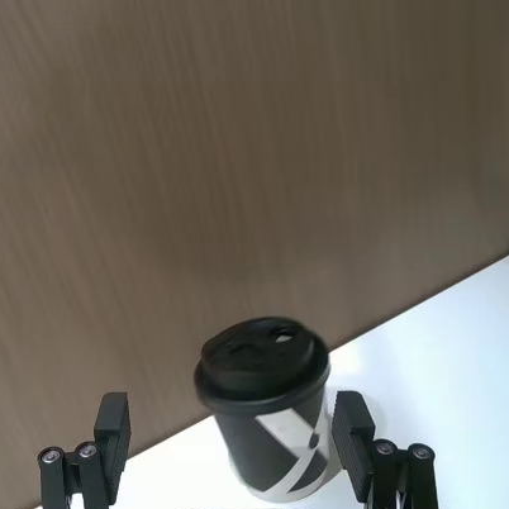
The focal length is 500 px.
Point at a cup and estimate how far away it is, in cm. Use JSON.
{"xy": [261, 372], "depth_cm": 29.1}
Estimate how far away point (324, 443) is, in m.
0.327
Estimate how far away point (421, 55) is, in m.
0.443
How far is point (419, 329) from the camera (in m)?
0.483
